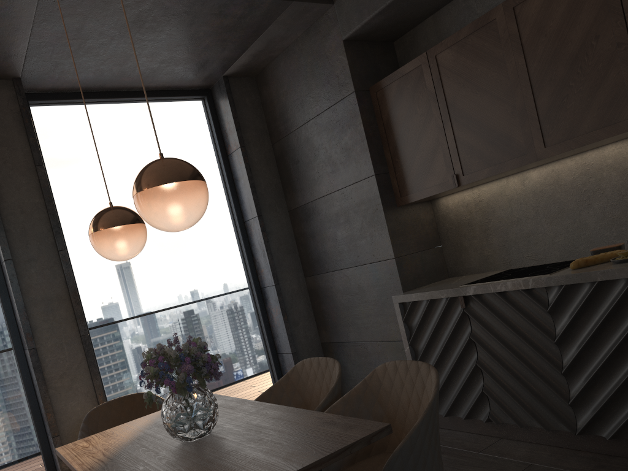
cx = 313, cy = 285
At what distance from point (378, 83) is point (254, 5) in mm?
963

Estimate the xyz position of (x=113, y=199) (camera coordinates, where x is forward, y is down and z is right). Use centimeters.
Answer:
(423, -67, -156)

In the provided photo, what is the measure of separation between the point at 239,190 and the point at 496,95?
7.82 feet

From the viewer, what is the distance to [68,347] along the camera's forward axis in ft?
12.1

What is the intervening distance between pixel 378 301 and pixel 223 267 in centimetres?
143

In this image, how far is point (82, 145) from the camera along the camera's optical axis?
4142 mm

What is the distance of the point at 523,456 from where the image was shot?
2.98m

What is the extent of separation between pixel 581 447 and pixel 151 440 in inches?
86.4

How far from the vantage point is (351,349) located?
4.48 m

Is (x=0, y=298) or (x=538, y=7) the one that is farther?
(x=0, y=298)

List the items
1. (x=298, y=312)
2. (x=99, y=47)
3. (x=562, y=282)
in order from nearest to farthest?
(x=562, y=282), (x=99, y=47), (x=298, y=312)

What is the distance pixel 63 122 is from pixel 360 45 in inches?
89.9

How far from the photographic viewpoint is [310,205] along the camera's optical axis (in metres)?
4.50

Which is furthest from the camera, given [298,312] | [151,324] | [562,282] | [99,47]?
[298,312]

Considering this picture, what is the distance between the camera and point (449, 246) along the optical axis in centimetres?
402

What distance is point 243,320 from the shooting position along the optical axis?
4735 millimetres

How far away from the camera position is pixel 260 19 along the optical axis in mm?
3705

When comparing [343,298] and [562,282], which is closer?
[562,282]

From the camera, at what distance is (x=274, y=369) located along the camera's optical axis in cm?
481

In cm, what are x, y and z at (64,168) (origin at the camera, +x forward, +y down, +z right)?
(405, -87, -187)

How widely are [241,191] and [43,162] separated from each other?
1.54m

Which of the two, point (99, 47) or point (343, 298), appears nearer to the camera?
point (99, 47)

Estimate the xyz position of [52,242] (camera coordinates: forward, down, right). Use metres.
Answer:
(3.71, -0.29, -1.79)
